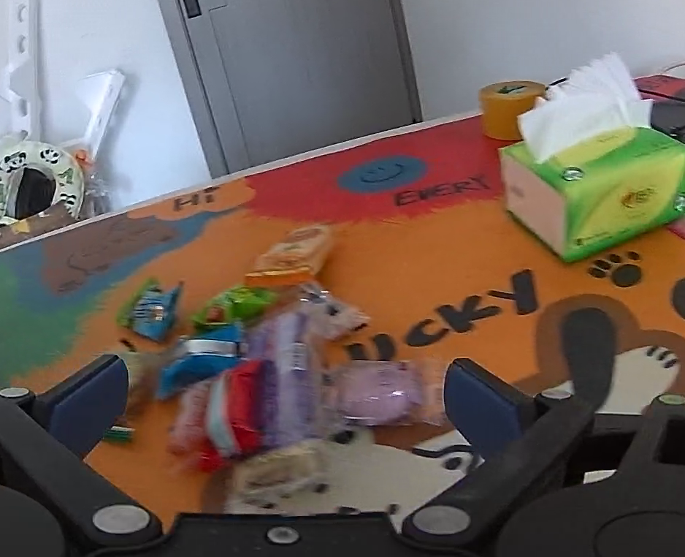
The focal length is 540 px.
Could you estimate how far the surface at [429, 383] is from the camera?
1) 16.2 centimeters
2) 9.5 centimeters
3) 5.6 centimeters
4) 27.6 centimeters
4
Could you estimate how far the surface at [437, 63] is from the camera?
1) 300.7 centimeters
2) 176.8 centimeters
2
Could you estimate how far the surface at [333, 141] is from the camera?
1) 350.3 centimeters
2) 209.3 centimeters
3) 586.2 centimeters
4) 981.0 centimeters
2
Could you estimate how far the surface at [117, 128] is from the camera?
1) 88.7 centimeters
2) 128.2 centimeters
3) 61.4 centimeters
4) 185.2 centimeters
4
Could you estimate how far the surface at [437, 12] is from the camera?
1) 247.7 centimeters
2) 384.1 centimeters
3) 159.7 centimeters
3
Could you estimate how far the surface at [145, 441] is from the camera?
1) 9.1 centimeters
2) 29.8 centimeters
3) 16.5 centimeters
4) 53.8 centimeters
2
